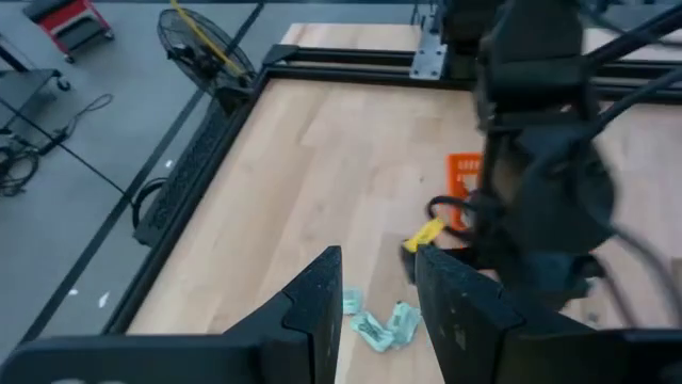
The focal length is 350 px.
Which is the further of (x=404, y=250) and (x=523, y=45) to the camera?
(x=404, y=250)

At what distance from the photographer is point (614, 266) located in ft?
1.297

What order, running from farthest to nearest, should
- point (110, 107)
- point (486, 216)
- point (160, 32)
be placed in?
point (110, 107), point (160, 32), point (486, 216)

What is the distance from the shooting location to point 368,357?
0.390 m

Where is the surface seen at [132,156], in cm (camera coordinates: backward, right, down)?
(-191.2, -117.9, -21.9)

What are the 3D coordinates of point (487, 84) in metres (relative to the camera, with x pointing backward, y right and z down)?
(-0.256, 0.107, -0.083)

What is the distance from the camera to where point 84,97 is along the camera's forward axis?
7.565ft

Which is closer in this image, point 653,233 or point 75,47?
point 653,233

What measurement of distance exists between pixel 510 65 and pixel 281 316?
256 mm

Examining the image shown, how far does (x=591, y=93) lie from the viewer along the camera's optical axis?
245 millimetres

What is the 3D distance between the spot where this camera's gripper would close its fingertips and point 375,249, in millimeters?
354

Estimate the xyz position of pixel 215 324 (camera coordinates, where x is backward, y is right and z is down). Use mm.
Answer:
(-442, -165, 166)

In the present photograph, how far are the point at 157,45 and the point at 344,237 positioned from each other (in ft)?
8.886

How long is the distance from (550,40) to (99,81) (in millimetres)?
2906

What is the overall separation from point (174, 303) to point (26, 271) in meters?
1.733

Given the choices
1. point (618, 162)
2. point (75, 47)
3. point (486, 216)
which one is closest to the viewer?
point (486, 216)

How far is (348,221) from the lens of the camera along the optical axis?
48.8 centimetres

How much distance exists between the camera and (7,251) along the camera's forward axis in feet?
5.590

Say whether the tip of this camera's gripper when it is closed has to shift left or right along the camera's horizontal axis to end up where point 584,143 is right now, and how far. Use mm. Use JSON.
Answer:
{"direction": "right", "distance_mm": 131}

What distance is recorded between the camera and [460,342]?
0.243 ft

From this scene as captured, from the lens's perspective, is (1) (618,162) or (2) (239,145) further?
(2) (239,145)

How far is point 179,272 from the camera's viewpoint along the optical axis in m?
0.491

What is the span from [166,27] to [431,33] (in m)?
1.396

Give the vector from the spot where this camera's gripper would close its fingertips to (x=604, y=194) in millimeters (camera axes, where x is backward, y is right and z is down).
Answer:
(-94, 145, -20)

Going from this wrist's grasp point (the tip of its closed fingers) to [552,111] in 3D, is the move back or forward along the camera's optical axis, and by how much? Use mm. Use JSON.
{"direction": "forward", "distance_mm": 142}

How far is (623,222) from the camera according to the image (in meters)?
0.420

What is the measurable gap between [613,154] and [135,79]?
2.666m
